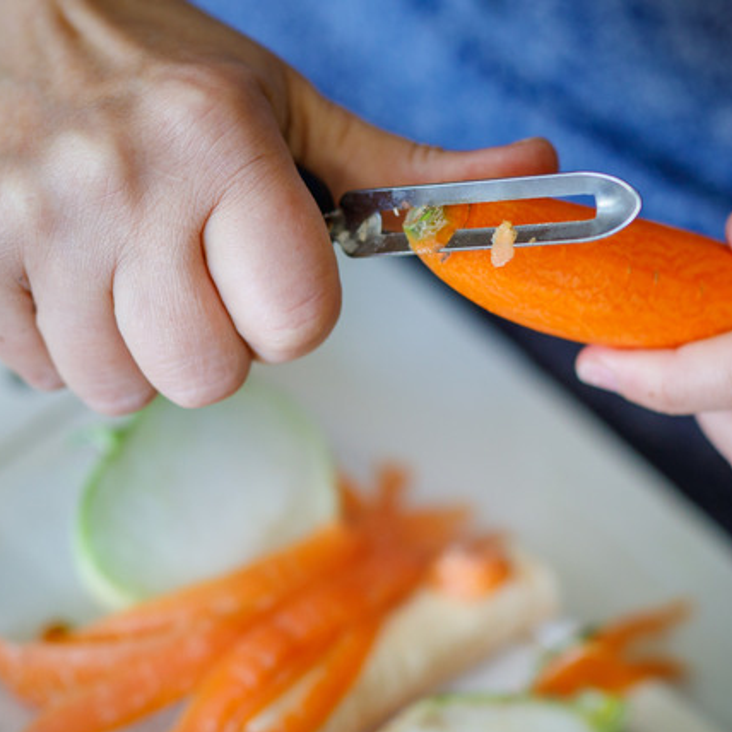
**How long do you think the white vegetable at 202,491 is? Measure in meters.**
0.078 m.

**From where this photo was taken, how far away is the white vegetable at 202,491? Measure in meters.**
0.373 m.

**Report the depth value at the vegetable peeler. Measure in meters.**
0.261 m.

